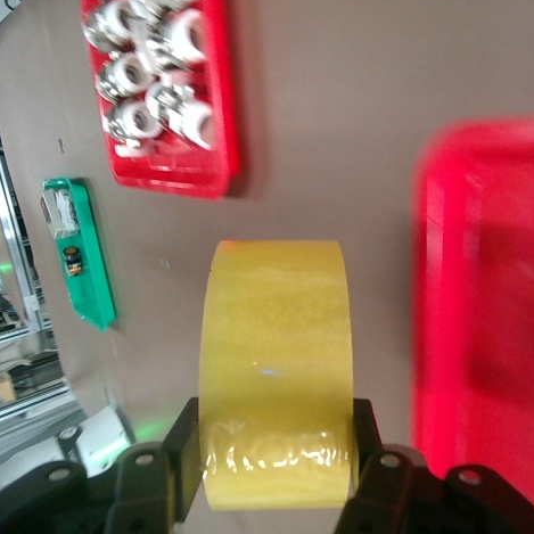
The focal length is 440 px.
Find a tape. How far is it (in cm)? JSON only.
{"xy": [277, 436], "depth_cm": 13.3}
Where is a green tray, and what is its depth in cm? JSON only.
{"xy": [101, 312], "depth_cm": 91.9}
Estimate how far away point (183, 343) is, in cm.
68.7
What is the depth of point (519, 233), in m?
0.25
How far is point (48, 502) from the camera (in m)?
0.10
